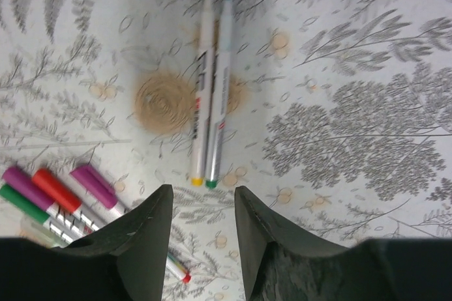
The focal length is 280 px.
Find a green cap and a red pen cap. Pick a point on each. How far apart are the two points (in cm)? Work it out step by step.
Green cap: pixel (9, 194), depth ≈ 21.9 cm
Red pen cap: pixel (44, 178), depth ≈ 21.7 cm
Gap in the image plane ≈ 3.2 cm
Depth gap = 21.9 - 21.7 = 0.2 cm
Distance = √(gap in the image plane² + depth gap²) = √(3.2² + 0.2²) = 3.2 cm
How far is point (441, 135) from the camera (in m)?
0.209
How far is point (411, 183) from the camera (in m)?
0.225
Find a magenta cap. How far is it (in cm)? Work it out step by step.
Pixel: (85, 174)
Edges: (77, 167), (116, 203)
Size in pixels = √((116 - 77)² + (203 - 167)²) = 53 px
Real size ≈ 4.1 cm
Distance = focal length × real size / size in pixels = 280 × 4.1 / 53 = 21.7 cm
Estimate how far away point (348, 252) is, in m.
0.038
